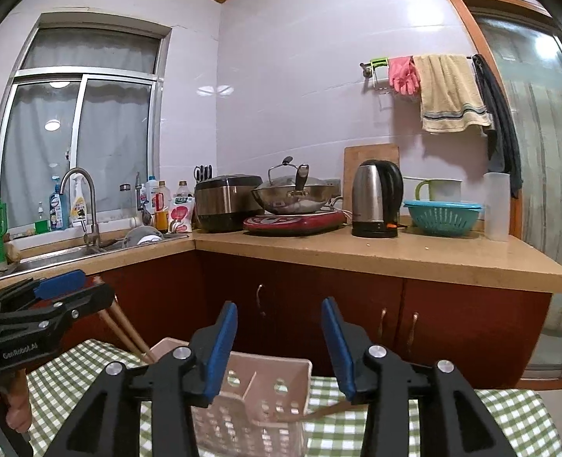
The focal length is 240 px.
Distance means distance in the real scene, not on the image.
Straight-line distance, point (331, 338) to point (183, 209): 1.14 m.
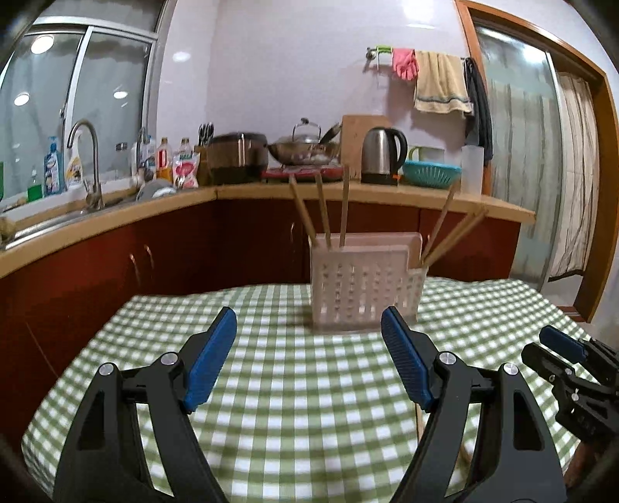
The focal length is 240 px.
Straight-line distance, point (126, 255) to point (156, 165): 0.68 m.
